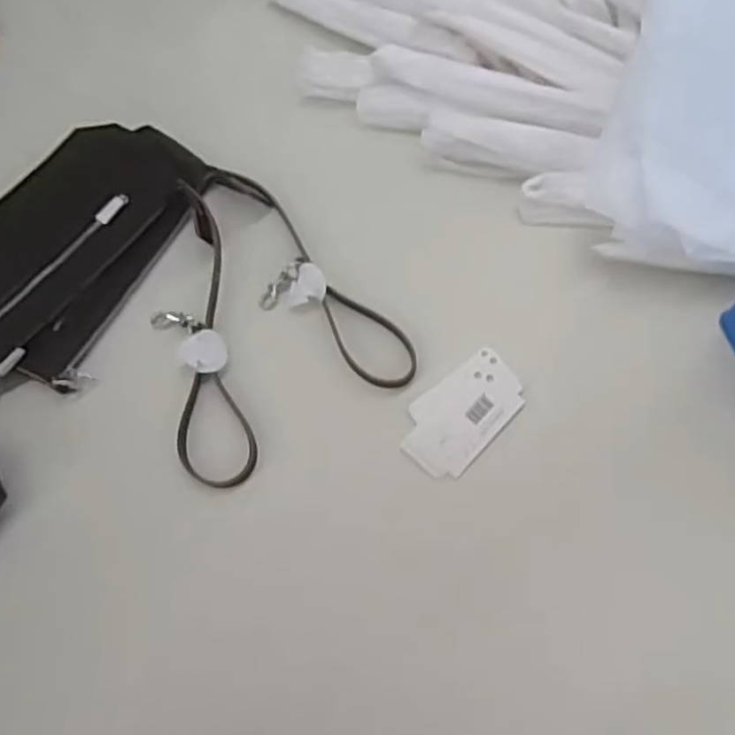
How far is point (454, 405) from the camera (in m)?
0.535
